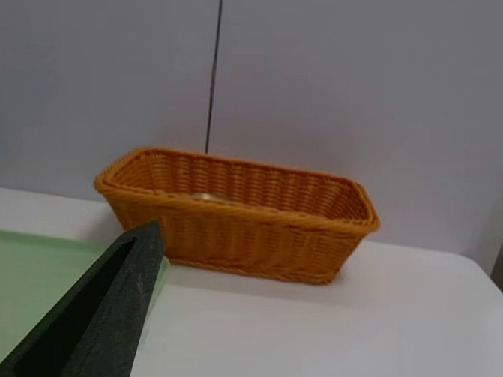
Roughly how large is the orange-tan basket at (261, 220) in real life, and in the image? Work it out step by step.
Physical size ≈ 25.7 cm
Edge pixels: (103, 195), (364, 236)
Size in the image = √((364 − 103)² + (236 − 195)²) = 264 px
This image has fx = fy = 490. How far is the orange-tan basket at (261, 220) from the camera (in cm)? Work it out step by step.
Distance from the camera = focal length × physical size / size in the image = 490 × 25.7 / 264 = 47.7 cm
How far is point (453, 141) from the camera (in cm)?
65.0
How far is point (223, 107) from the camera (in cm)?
62.2
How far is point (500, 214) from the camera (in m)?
0.702
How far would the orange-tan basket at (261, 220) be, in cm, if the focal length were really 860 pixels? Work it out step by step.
Distance from the camera = focal length × physical size / size in the image = 860 × 25.7 / 264 = 83.7 cm
